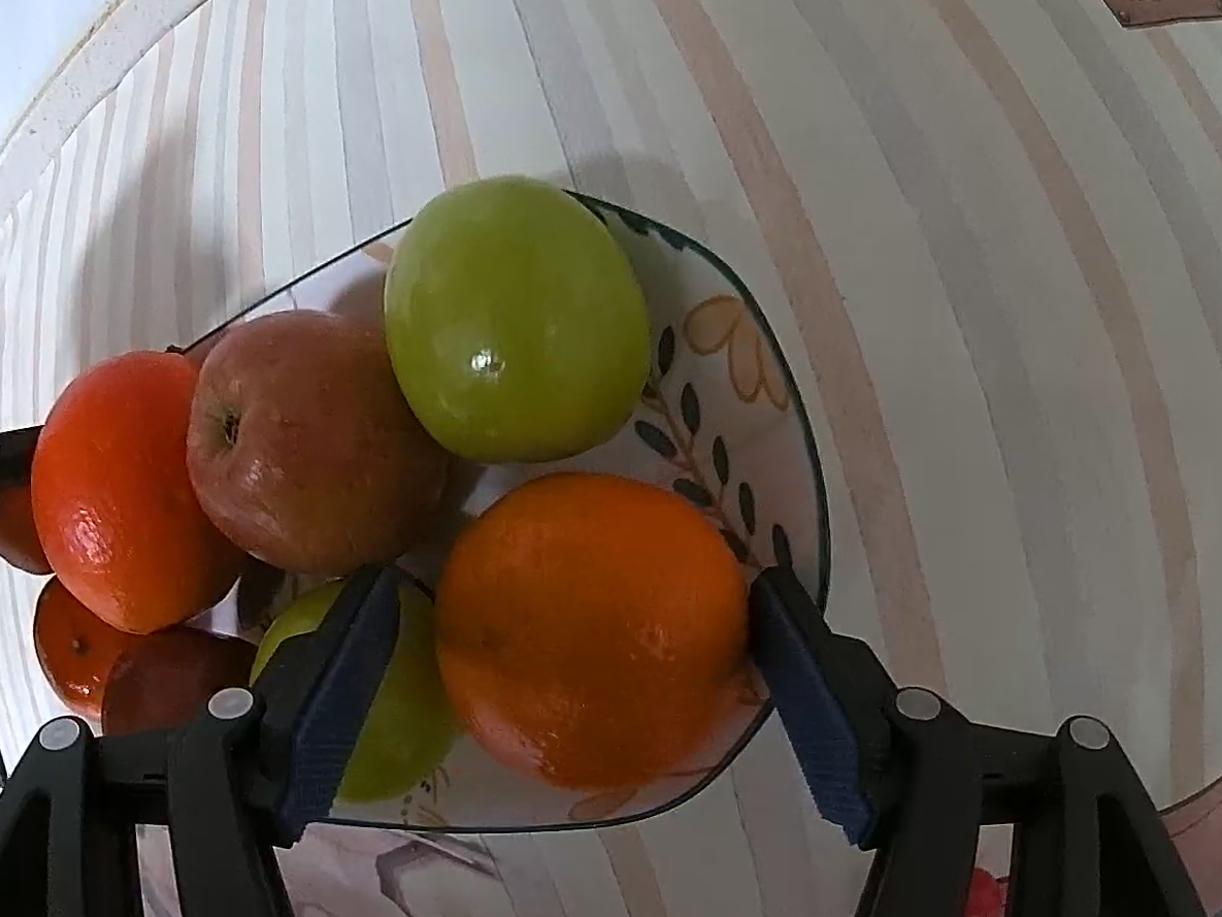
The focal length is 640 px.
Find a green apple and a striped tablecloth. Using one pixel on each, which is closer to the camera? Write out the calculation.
Green apple: at (513, 318), depth ≈ 11.1 cm
Striped tablecloth: at (987, 227), depth ≈ 13.3 cm
Comparison: 11.1 < 13.3
Answer: green apple
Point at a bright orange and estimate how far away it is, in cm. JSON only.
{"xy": [592, 629], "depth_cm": 9.7}
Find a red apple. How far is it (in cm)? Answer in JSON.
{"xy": [306, 437], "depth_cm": 11.8}
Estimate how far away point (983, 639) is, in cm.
12.3
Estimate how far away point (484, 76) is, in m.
0.191
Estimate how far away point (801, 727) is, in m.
0.081
